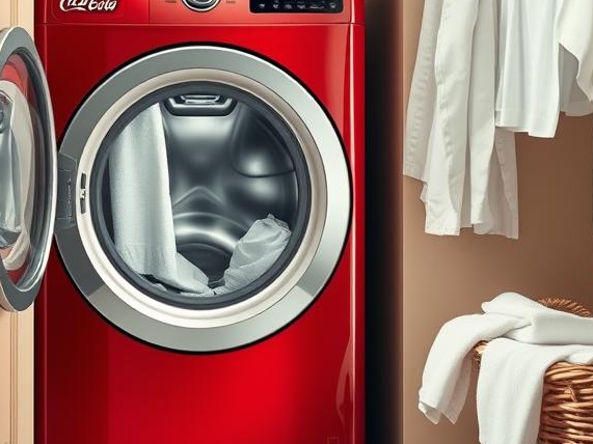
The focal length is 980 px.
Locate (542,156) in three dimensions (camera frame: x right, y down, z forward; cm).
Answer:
(57, -16, 234)

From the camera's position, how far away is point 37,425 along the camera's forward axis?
219 centimetres

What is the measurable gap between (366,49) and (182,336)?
1.01m

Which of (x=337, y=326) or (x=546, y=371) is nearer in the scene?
(x=546, y=371)

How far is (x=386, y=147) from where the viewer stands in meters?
2.46

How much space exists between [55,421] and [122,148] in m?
0.63

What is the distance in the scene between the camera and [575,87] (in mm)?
2077

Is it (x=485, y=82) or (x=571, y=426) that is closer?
(x=571, y=426)

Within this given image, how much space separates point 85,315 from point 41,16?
0.69 meters

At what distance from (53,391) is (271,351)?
0.50 m

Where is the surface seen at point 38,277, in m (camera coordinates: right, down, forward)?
(-0.53, 0.11, 1.98)

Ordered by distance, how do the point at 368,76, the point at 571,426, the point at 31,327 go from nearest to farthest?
the point at 571,426, the point at 31,327, the point at 368,76

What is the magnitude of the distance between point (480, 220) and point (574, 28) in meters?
0.48

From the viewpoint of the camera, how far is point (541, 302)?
2173 mm

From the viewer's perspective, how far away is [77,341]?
2.18 m

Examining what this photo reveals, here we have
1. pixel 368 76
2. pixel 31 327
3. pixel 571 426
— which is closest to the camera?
pixel 571 426

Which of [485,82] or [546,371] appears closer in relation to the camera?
[546,371]

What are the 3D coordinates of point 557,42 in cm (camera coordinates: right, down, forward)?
(51, -35, 195)

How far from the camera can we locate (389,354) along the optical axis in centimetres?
244

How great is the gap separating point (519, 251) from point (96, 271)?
3.21ft

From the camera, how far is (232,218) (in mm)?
2298

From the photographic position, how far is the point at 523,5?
2.07 metres

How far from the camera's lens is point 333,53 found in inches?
88.0
